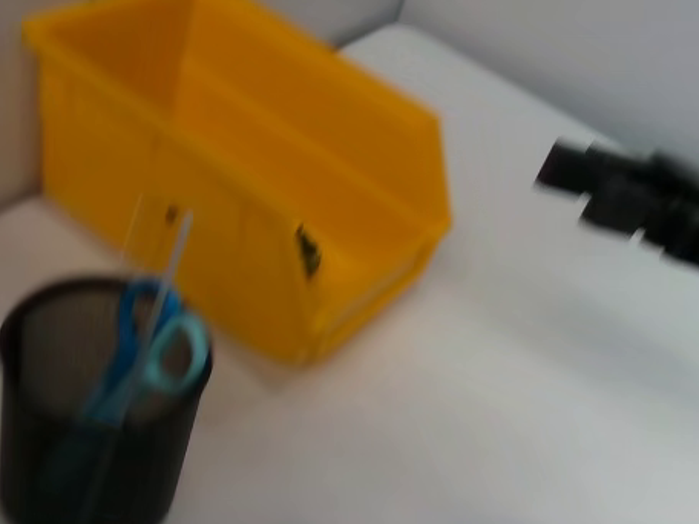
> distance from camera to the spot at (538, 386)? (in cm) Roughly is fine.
57cm.
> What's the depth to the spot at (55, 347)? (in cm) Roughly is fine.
40cm.
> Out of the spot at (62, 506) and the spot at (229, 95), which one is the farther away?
The spot at (229, 95).
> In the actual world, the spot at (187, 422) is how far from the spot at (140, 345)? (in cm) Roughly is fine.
4cm.
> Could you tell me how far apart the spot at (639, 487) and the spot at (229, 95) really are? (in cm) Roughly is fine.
34cm.
